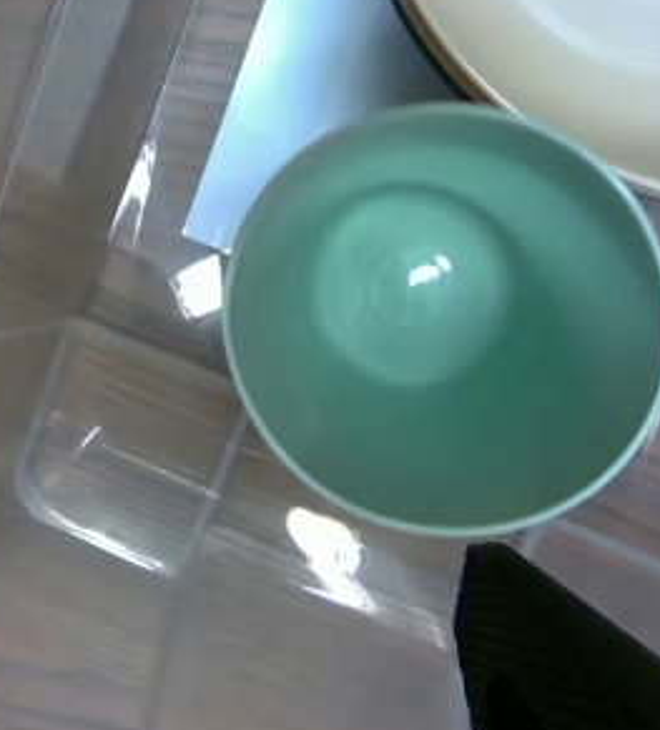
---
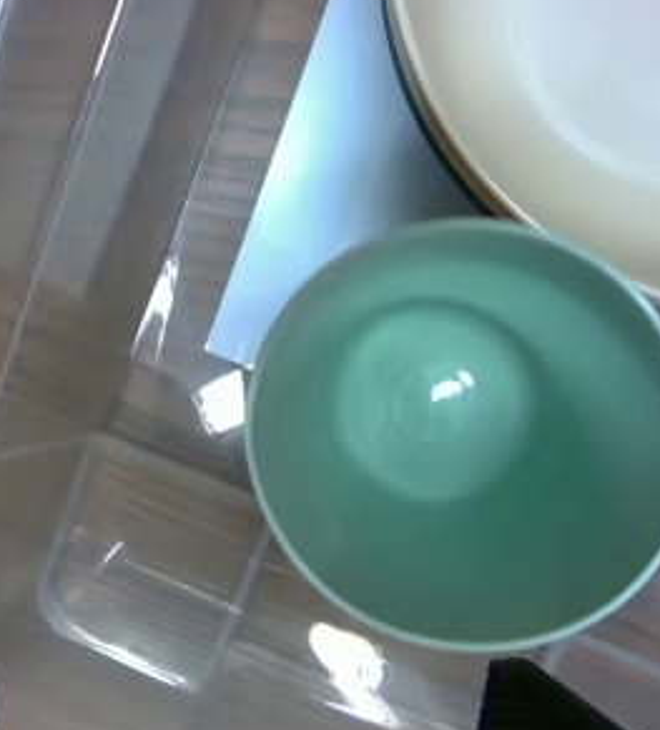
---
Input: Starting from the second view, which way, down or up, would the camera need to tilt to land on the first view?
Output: down
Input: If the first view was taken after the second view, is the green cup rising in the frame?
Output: yes
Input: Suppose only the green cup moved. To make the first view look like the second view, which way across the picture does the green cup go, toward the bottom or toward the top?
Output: toward the bottom
